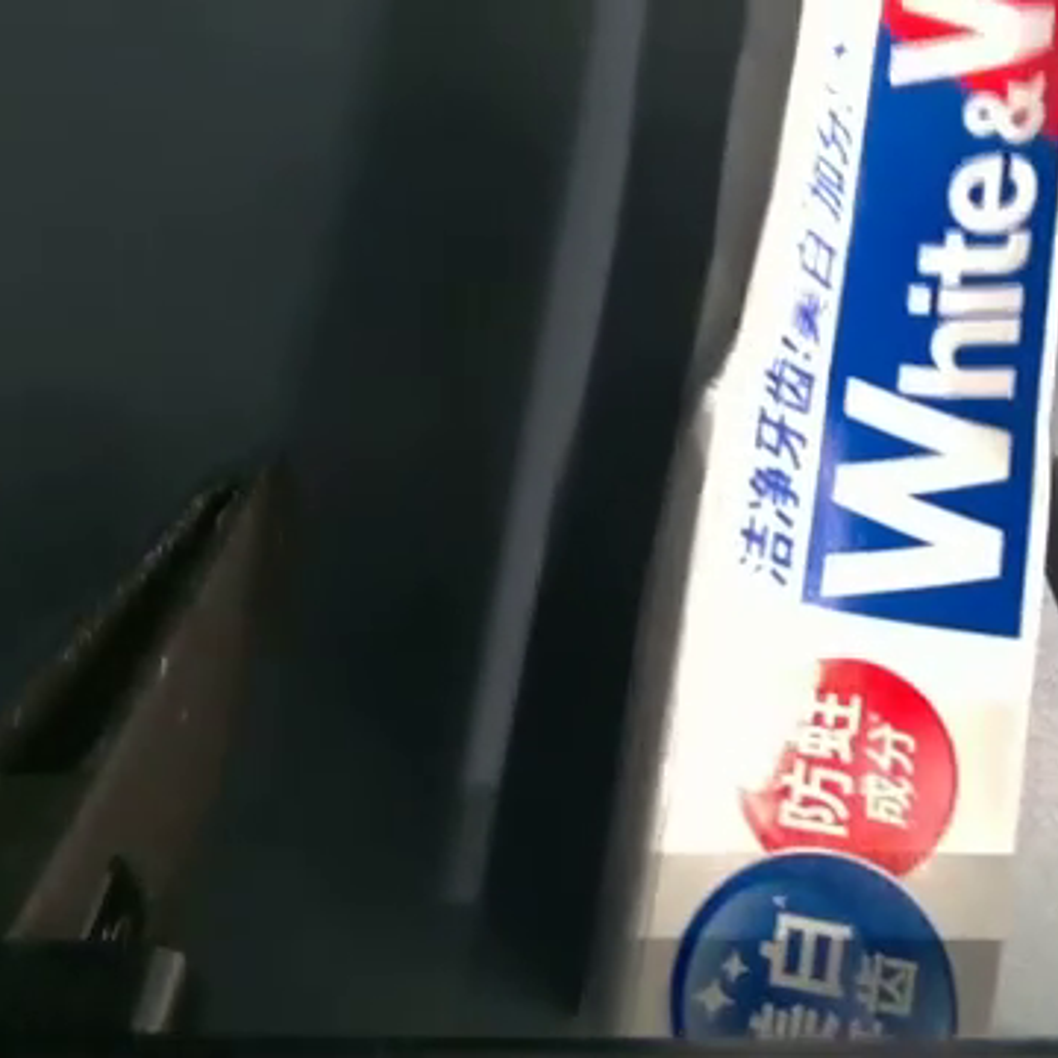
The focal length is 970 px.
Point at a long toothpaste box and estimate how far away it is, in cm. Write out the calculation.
Location: (809, 927)
Edge pixels: (675, 498), (1040, 536)
Apparent size = √((1040 - 675)² + (536 - 498)²) = 367 px
True size ≈ 3.8 cm
Distance from the camera = focal length · true size / apparent size = 970 · 3.8 / 367 = 10.0 cm
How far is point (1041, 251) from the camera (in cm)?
10.6
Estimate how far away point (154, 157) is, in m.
0.152
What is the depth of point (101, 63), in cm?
15.5
